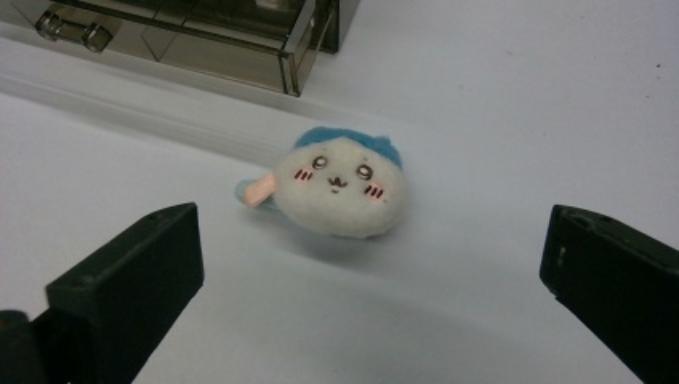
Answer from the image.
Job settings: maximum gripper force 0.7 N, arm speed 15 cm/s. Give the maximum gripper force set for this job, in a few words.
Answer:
0.7 N
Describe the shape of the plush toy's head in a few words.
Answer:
Rounded, a slightly flattened oval
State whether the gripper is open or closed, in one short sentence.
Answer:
The gripper is open.
Say the depth of the toy at <341, 188>. Answer in inches. Format: JSON
Answer:
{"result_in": 6.0}
From the point at <297, 311>, how far is the toy at <341, 188>? Answer in inches. Format: JSON
Answer:
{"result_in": 2.4}
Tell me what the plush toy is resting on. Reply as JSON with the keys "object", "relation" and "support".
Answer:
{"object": "plush toy", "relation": "on", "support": "white surface"}
Are the camera and the point at <663, 124> more than 20 in apart? Format: JSON
Answer:
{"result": false}
